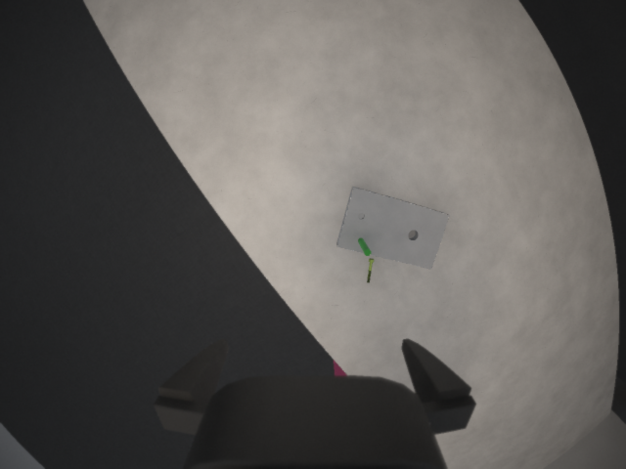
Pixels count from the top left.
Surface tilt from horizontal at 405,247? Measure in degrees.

0

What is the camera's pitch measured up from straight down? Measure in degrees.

14

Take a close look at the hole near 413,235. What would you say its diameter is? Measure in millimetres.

13

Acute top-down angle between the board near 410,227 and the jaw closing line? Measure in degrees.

14

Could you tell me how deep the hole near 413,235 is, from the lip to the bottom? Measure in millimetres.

11

